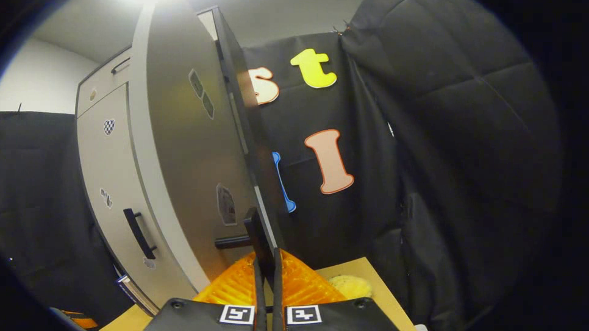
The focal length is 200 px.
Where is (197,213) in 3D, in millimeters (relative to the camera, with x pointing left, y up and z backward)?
(58, -33, -104)

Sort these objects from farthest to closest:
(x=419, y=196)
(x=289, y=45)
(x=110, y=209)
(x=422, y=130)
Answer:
(x=289, y=45) > (x=419, y=196) > (x=422, y=130) > (x=110, y=209)

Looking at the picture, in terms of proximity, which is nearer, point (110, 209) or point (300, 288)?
point (300, 288)

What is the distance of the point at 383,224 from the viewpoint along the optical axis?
0.894m

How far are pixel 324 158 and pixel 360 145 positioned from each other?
0.674 ft

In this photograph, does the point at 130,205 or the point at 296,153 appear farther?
the point at 296,153

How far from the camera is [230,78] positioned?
30.3 centimetres

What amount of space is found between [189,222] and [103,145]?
47.6 centimetres

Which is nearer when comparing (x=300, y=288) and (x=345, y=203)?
(x=300, y=288)

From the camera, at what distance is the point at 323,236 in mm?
892

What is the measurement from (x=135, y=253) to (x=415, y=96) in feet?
3.410

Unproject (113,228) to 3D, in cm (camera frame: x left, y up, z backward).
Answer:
(47.5, -19.4, -32.5)

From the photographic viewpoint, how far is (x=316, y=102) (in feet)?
2.895

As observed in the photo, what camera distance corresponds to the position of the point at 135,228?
11.64 inches

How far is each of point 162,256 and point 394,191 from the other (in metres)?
0.960

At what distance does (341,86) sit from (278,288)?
39.38 inches

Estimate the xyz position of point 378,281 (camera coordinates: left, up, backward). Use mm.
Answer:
(-360, -523, -608)

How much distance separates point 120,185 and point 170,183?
0.411 m

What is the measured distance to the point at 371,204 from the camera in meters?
0.913

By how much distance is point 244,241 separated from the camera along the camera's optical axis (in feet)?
0.377

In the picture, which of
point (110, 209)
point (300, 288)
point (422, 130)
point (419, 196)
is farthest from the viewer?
point (419, 196)

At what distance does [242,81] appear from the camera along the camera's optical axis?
1.189ft

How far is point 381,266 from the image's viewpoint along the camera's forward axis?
88.3 centimetres
